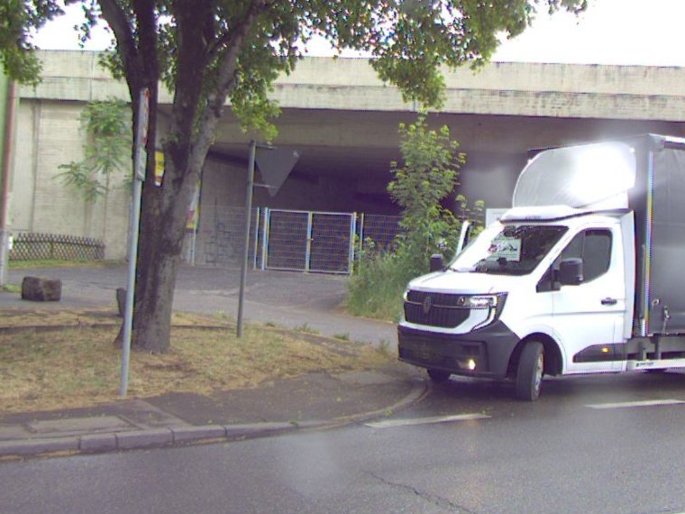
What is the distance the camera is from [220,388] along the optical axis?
9.68 meters

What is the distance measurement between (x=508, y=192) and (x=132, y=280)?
5.25 metres

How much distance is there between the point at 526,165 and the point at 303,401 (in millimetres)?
5256

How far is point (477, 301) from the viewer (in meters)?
10.5

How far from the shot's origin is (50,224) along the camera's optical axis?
106 feet

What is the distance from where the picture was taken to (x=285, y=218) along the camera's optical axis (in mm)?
42165

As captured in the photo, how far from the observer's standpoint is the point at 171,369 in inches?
412

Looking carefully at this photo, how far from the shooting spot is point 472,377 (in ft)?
37.9

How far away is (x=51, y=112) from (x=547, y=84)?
17676 millimetres

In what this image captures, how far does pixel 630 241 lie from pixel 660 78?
1990 cm

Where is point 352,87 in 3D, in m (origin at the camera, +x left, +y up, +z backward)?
(-0.36, 5.65, -30.68)

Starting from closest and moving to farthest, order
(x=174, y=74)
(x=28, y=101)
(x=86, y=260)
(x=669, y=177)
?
(x=174, y=74) → (x=669, y=177) → (x=86, y=260) → (x=28, y=101)

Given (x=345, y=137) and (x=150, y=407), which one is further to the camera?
(x=345, y=137)

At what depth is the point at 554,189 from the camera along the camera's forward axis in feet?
38.4

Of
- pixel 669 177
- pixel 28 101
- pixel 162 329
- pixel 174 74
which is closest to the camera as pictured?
pixel 174 74

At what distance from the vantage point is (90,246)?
31940mm

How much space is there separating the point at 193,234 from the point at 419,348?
84.8 ft

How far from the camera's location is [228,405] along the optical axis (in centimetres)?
887

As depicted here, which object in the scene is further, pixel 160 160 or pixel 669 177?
pixel 669 177

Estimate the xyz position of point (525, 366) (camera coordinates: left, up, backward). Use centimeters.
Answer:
(-217, -125, -1053)

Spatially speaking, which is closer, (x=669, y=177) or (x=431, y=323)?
(x=431, y=323)

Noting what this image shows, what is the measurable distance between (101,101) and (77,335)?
21.9 meters

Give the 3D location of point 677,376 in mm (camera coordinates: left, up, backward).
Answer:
(-4834, -1657, -12885)
